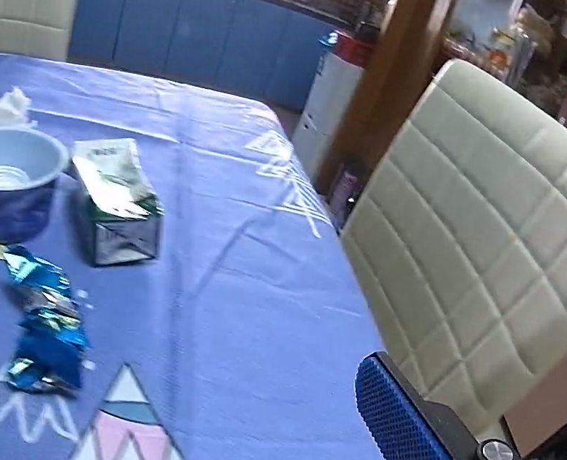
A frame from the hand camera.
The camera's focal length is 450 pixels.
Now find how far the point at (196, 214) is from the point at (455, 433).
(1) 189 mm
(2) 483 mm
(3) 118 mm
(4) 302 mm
(4)

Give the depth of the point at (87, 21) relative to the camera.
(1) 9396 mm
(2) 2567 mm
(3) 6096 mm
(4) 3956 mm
(2)

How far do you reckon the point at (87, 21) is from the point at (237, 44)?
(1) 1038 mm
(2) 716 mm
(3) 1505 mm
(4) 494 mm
(1)

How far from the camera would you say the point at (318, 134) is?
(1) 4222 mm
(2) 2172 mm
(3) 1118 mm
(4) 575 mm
(2)

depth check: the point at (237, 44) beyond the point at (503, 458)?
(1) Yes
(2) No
(1)

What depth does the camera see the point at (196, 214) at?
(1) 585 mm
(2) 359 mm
(2)

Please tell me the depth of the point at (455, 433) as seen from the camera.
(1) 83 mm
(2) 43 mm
(1)

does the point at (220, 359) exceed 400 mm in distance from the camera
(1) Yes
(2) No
(2)

